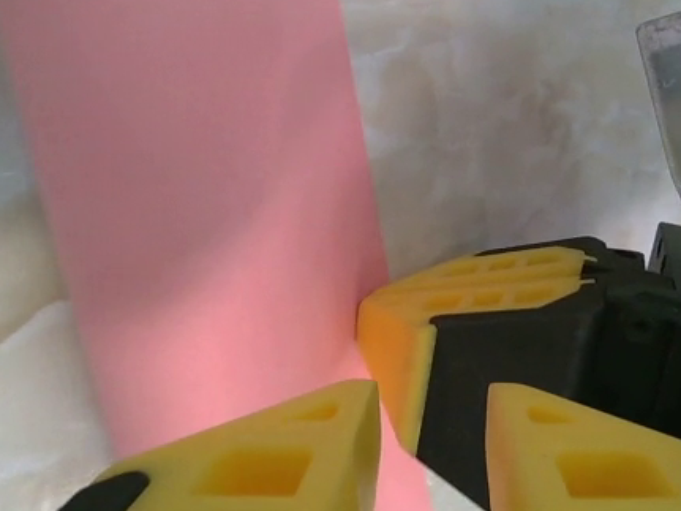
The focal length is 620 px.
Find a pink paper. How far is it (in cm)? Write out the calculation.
Location: (166, 11)
Edges: (37, 173), (353, 88)
Apparent size = √((353 - 37)² + (173 - 88)²) = 327 px
True size ≈ 7.7 cm
Distance = focal length × true size / apparent size = 620 × 7.7 / 327 = 14.6 cm
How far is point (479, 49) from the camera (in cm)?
19.6
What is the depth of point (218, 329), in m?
0.152
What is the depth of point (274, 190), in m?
0.157
